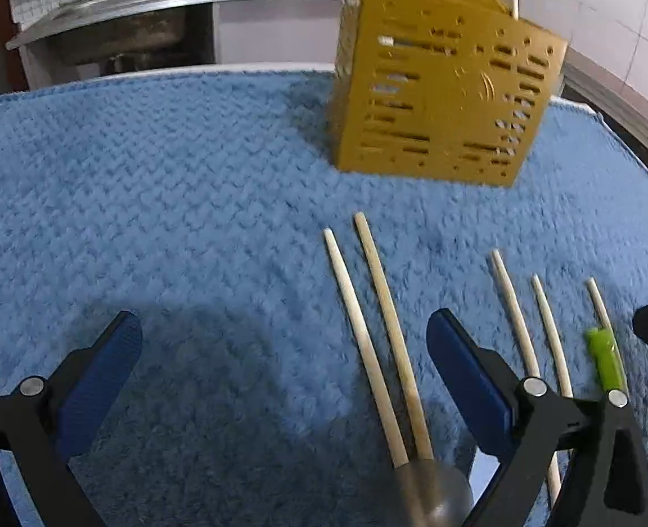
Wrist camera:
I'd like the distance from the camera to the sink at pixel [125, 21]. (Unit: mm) 677 millimeters
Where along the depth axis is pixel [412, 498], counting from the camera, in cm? 10.4 centimeters
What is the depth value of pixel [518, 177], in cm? 26.5 centimeters
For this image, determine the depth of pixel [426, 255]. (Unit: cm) 19.5 centimeters
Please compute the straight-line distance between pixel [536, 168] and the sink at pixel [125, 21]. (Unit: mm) 1030 millimeters
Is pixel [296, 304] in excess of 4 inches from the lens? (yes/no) yes
